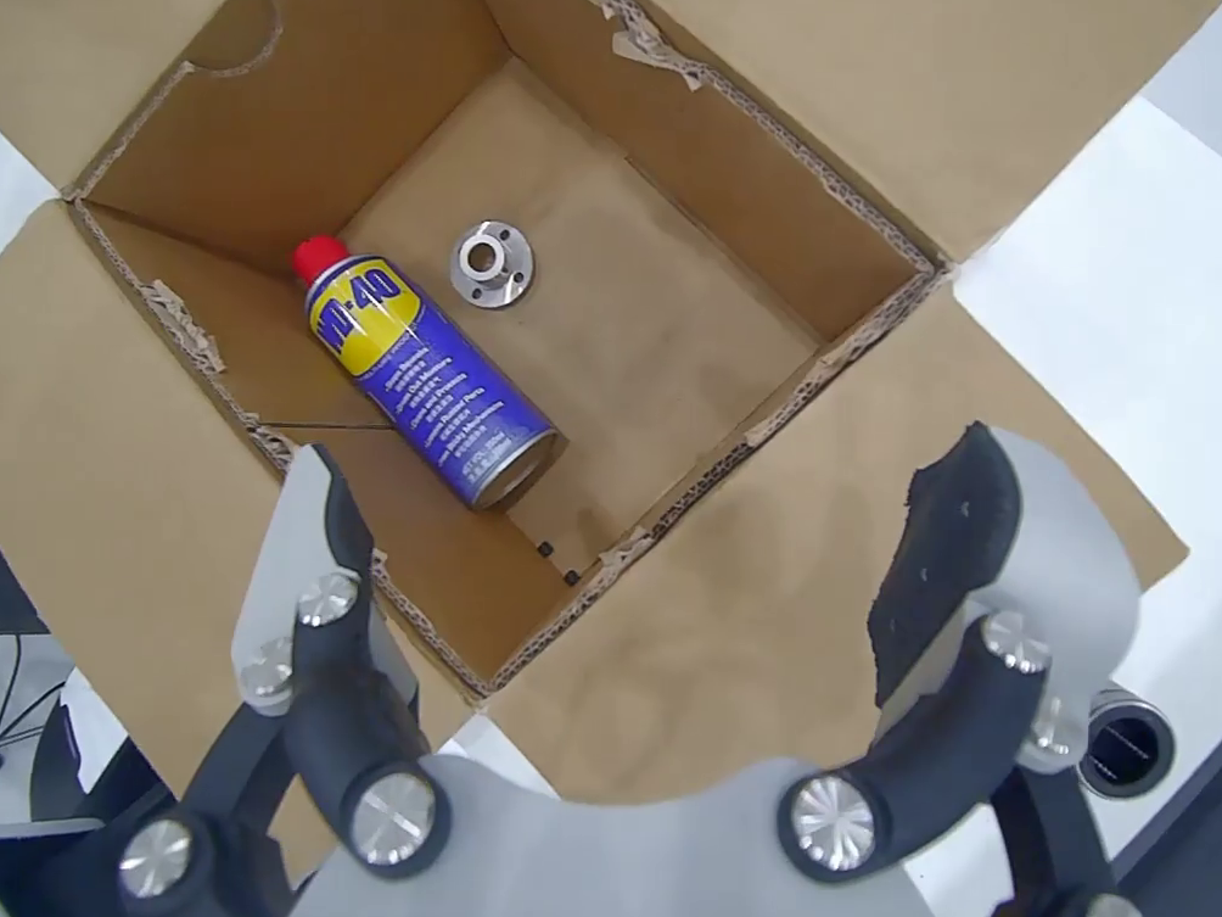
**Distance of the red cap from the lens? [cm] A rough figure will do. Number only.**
35

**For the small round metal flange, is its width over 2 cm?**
Yes

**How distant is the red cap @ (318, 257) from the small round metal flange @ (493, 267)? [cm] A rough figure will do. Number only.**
10

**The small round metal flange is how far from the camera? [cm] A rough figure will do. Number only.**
38

